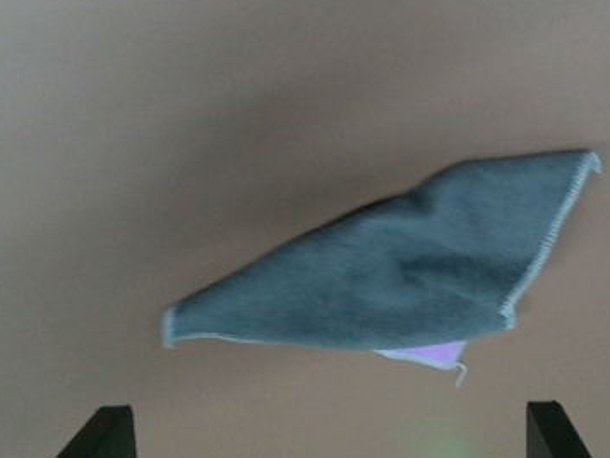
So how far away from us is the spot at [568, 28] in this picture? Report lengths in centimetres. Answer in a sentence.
It's roughly 35.6 centimetres from the lens.

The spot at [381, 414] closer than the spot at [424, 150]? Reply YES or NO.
NO.

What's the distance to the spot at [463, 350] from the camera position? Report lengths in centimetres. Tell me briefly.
49.1 centimetres or so.

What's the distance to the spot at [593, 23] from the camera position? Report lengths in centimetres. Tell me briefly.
Approximately 35.3 centimetres.

